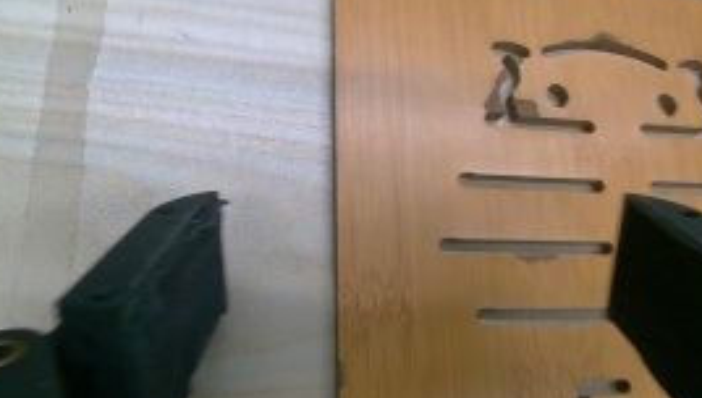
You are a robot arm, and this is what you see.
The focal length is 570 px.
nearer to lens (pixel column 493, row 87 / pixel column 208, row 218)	pixel column 208, row 218
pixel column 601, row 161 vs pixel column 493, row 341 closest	pixel column 493, row 341
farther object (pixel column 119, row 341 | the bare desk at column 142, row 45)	the bare desk at column 142, row 45
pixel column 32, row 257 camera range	4.3in
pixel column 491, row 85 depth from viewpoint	5.2in
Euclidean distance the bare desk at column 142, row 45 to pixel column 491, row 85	3.1in
